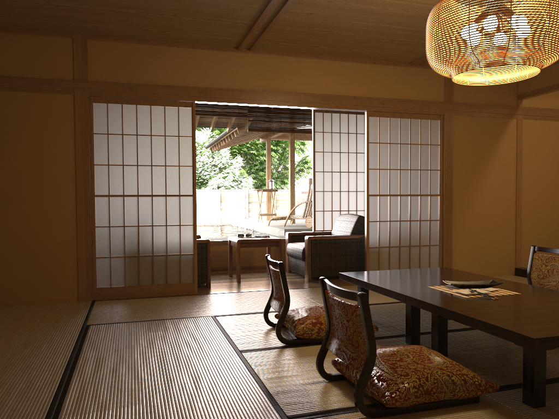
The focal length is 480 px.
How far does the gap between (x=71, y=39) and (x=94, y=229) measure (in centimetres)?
178

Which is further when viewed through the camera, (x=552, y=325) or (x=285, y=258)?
(x=285, y=258)

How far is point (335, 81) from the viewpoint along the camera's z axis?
5250 millimetres

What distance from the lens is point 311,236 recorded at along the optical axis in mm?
5613

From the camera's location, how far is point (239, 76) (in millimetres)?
4944

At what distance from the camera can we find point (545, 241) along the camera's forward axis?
6.16 meters

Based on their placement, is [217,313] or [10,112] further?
[10,112]

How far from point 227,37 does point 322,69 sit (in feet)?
3.70

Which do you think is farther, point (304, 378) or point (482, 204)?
point (482, 204)

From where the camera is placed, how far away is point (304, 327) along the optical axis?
3133mm

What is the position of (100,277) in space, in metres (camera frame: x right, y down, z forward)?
(-2.89, 0.94, 7.83)

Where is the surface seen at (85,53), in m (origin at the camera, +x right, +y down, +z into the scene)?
(-1.80, -1.54, 4.50)

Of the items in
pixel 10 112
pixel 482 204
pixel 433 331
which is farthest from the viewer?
pixel 482 204

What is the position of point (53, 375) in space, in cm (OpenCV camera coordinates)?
(-123, 85, 263)

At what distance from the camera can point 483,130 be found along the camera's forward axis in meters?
5.83

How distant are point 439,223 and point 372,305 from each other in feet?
6.17

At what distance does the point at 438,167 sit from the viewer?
341 inches

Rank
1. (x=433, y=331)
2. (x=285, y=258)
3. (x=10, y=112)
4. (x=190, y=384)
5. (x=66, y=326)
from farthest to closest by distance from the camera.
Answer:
(x=285, y=258) > (x=10, y=112) > (x=66, y=326) > (x=433, y=331) > (x=190, y=384)

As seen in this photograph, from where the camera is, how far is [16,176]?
438 centimetres

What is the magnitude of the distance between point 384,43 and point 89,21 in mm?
2757

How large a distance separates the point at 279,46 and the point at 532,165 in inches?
139

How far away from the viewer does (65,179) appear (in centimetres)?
450

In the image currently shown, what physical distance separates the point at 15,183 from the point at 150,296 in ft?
5.30
